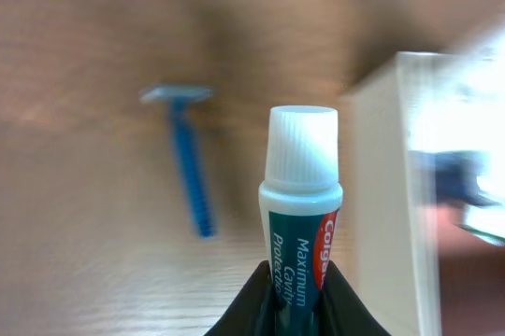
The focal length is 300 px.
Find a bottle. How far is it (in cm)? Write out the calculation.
Position in the image: (299, 188)
Edge pixels: (262, 220), (337, 220)
Size in the image = 337 − 262 = 75 px
Physical size ≈ 1.8 cm
Depth = focal length × physical size ÷ size in the image = 300 × 1.8 ÷ 75 = 7.2 cm
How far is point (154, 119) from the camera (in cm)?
22.9
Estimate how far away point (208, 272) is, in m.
0.229
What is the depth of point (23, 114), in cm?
20.5
